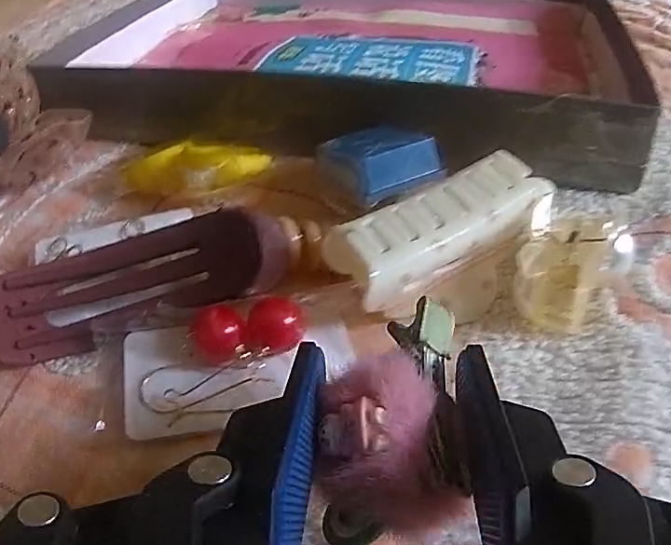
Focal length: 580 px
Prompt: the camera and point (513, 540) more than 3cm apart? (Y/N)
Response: Y.

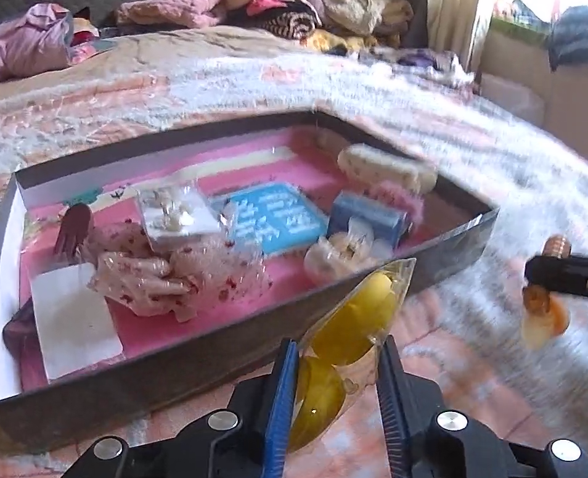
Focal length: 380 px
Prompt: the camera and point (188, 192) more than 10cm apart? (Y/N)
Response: Y.

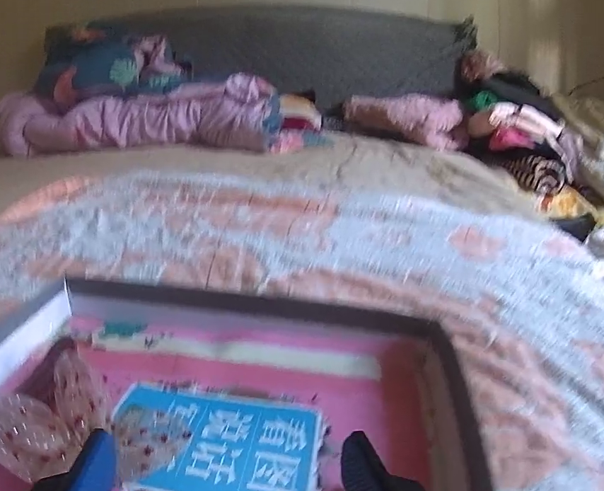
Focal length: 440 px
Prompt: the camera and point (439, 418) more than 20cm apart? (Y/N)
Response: Y.

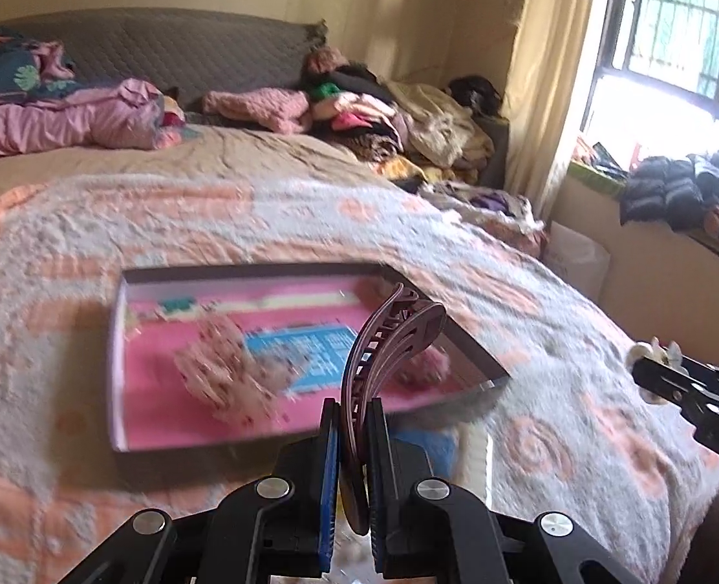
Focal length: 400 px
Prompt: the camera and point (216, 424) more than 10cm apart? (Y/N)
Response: Y.

